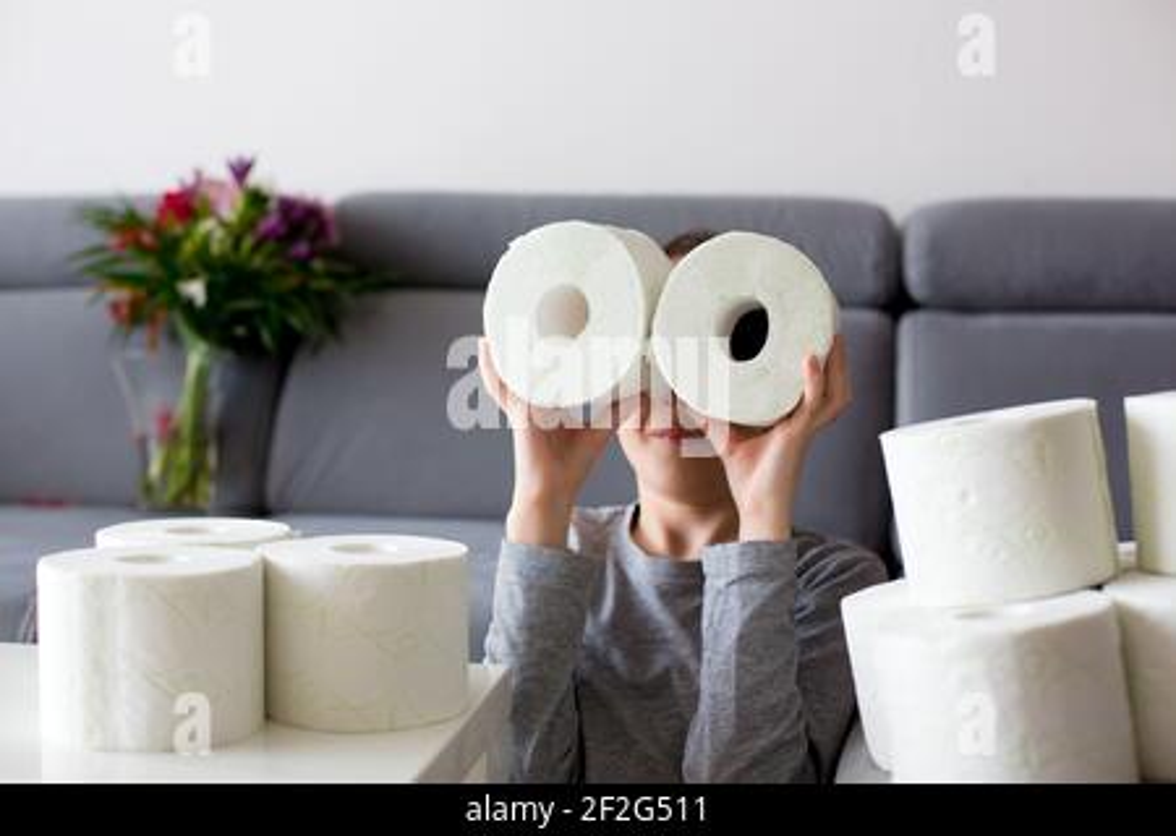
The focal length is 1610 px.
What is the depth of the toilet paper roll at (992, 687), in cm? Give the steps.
Opposite edges: (878, 683), (1126, 683)
Physical span ≈ 14.6 cm
Span in the image = 1126 − 878 = 248 px
Distance from the camera = focal length × physical span ÷ span in the image = 1610 × 14.6 ÷ 248 = 94.8 cm
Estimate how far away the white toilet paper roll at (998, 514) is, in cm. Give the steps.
Opposite edges: (895, 525), (1109, 488)
Physical span ≈ 14.1 cm
Span in the image = √((1109 − 895)² + (525 − 488)²) = 217 px
Distance from the camera = focal length × physical span ÷ span in the image = 1610 × 14.1 ÷ 217 = 104.6 cm
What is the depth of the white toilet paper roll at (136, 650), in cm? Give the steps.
Opposite edges: (36, 648), (263, 648)
Physical span ≈ 12.7 cm
Span in the image = 263 − 36 = 227 px
Distance from the camera = focal length × physical span ÷ span in the image = 1610 × 12.7 ÷ 227 = 90.1 cm
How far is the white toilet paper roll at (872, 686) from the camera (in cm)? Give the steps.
Opposite edges: (902, 578), (878, 770)
Physical span ≈ 13.8 cm
Span in the image = √((902 − 878)² + (770 − 578)²) = 193 px
Distance from the camera = focal length × physical span ÷ span in the image = 1610 × 13.8 ÷ 193 = 115.1 cm
